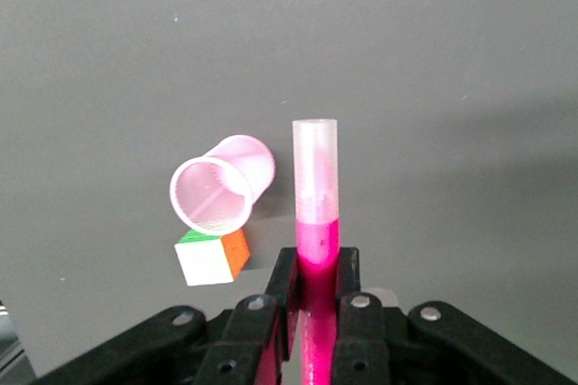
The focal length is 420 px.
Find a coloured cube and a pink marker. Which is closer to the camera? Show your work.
Coloured cube: at (213, 256), depth ≈ 48.1 cm
Pink marker: at (316, 191), depth ≈ 14.2 cm
Compare the depths: 14.2 < 48.1
Closer to the camera: pink marker
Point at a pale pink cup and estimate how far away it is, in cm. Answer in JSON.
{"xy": [220, 183], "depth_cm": 49.8}
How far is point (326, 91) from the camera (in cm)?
48.8
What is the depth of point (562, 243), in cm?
50.0
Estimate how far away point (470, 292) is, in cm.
53.6
